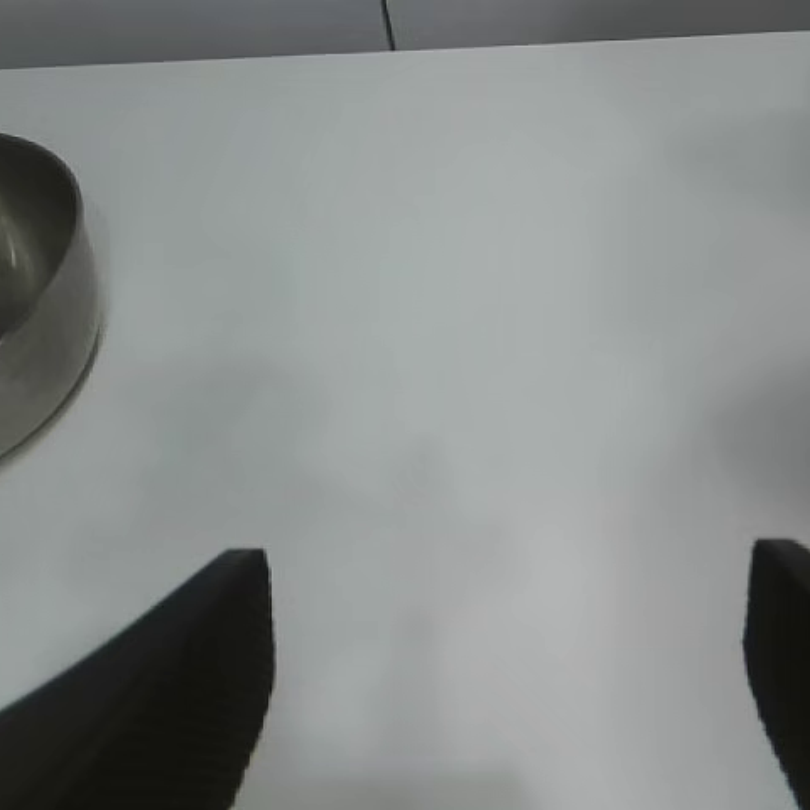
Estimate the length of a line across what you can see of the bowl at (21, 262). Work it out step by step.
Real span ≈ 15.6 cm
Edge pixels: (23, 140), (23, 442)
Span in pixels = 442 - 140 = 302 px
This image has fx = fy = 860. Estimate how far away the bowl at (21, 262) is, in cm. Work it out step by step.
Depth = focal length · real span / span in pixels = 860 · 15.6 / 302 = 44.4 cm
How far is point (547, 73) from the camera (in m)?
0.581
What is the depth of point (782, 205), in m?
0.487
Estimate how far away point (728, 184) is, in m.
0.501
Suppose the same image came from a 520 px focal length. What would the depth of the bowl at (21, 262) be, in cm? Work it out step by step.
Depth = focal length · real span / span in pixels = 520 · 15.6 / 302 = 26.9 cm
